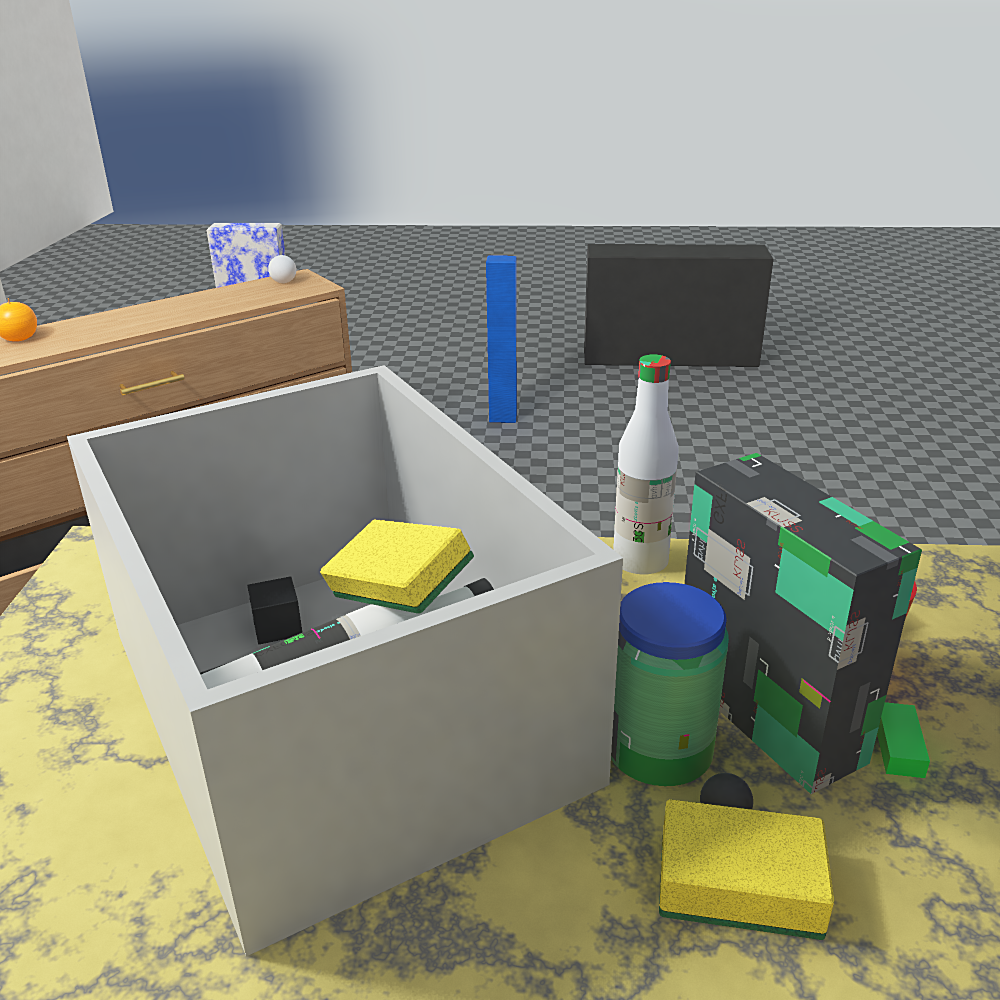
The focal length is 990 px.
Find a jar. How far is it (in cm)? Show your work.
Pixel: (668, 683)
Edge pixels: (664, 785), (676, 583)
Size in pixels = sqrt((676 - 664)**2 + (785 - 583)**2) = 202 px
Real size ~ 16.1 cm
Depth = focal length * real size / size in pixels = 990 * 16.1 / 202 = 78.9 cm
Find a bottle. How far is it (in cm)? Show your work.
Pixel: (647, 474)
Edge pixels: (618, 462), (676, 466)
Size in pixels = sqrt((676 - 618)**2 + (466 - 462)**2) = 58 px
Real size ~ 5.8 cm
Depth = focal length * real size / size in pixels = 990 * 5.8 / 58 = 99.0 cm
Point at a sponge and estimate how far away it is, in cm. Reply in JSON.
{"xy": [398, 565], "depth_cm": 74.2}
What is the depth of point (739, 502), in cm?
76.7
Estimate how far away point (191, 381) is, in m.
1.895
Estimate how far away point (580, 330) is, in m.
3.909
